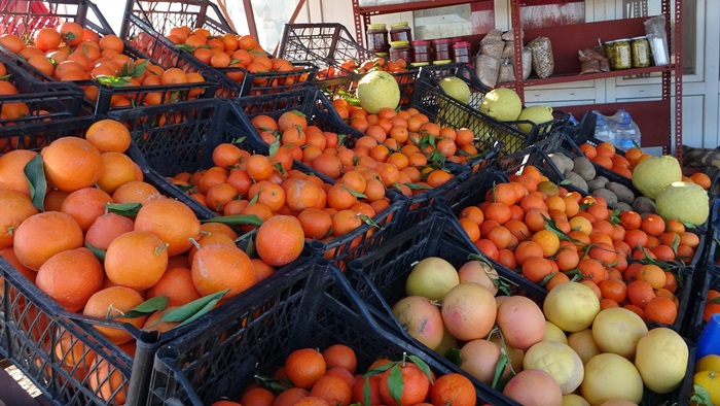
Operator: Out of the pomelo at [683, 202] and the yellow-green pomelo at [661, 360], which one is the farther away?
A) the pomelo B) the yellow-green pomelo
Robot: A)
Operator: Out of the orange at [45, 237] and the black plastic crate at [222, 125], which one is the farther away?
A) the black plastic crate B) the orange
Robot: A)
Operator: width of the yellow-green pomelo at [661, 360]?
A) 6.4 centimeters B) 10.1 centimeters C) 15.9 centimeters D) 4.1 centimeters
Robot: B)
